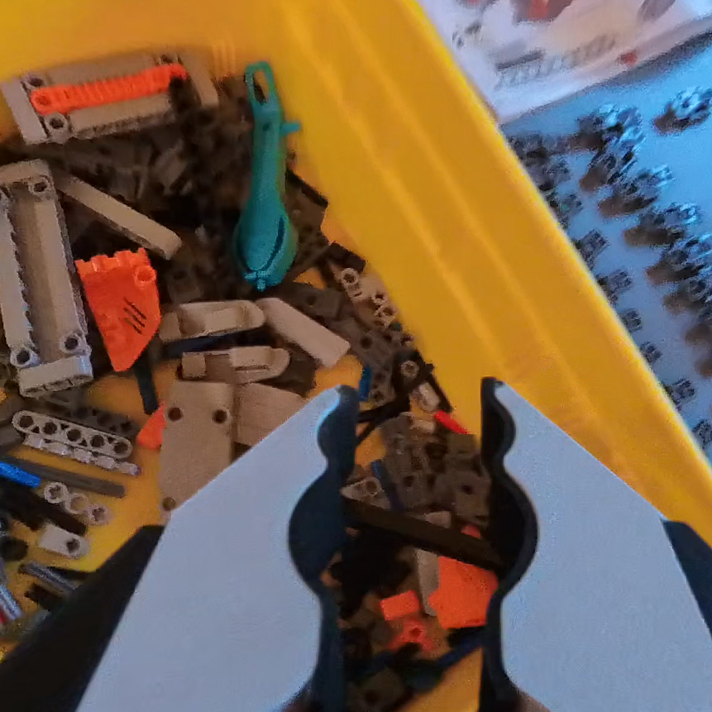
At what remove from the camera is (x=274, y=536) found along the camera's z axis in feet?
0.30

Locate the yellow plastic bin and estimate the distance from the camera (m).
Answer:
(403, 138), 0.243 m

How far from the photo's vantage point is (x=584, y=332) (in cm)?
20.1

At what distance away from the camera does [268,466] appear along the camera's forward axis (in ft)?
0.35

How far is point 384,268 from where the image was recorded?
11.20 inches

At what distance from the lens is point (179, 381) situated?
24.7 centimetres

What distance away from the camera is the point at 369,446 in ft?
0.87

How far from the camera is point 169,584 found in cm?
8.4

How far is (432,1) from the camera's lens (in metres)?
0.36
